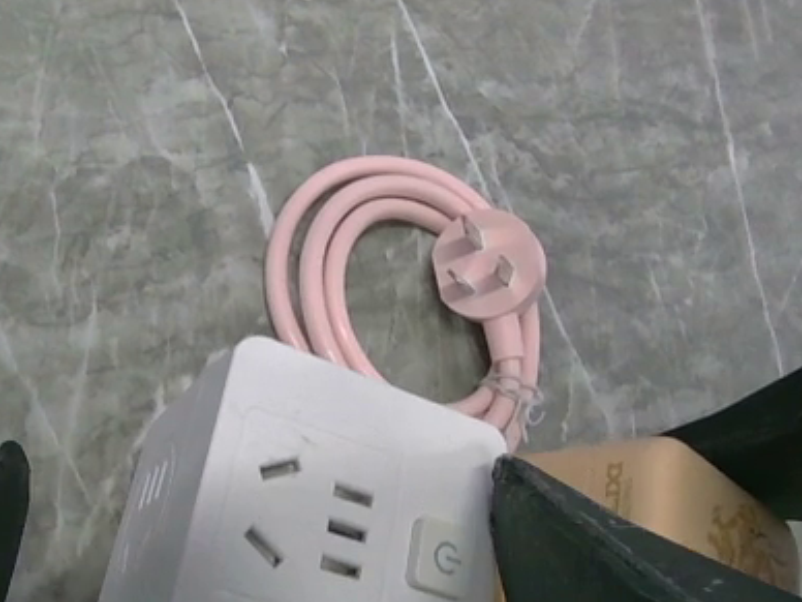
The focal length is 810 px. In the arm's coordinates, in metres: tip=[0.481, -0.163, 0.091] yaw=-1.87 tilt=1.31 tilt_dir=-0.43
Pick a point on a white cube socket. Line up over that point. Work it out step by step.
White cube socket: at (302, 565)
Spot straight below the gripper: (256, 471)
Error right in the picture ≈ 0.004 m
Error up in the picture ≈ -0.019 m
Picture right, in the arm's axes = (cos(yaw), sin(yaw)) = (cos(-1.87), sin(-1.87)) = (-0.295, -0.956)
Picture up, in the arm's axes = (-sin(yaw), cos(yaw)) = (0.956, -0.295)
Move = error right × picture right + error up × picture up = 0.004 × (-0.295, -0.956) + (-0.019) × (0.956, -0.295) = (-0.019, 0.002) m
New position = tip + move = (0.481, -0.163) + (-0.019, 0.002) = (0.462, -0.161) m
Distance to move = √((-0.019)² + 0.002²) = 0.019 m
Lined up before the move (within 0.02 m)? 0.019 < 0.02, so yes
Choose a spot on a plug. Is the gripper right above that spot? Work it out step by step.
Plug: at (490, 267)
Spot straight below the gripper: (256, 471)
Error right in the picture ≈ 0.102 m
Error up in the picture ≈ 0.094 m
Picture right, in the arm's axes = (cos(yaw), sin(yaw)) = (cos(-1.87), sin(-1.87)) = (-0.295, -0.956)
Picture up, in the arm's axes = (-sin(yaw), cos(yaw)) = (0.956, -0.295)
Move = error right × picture right + error up × picture up = 0.102 × (-0.295, -0.956) + 0.094 × (0.956, -0.295) = (0.060, -0.125) m
New position = tip + move = (0.481, -0.163) + (0.060, -0.125) = (0.541, -0.288) m
Distance to move = √(0.060² + (-0.125)²) = 0.139 m
Lined up (within 0.02 m)? 0.139 ≥ 0.02, so no
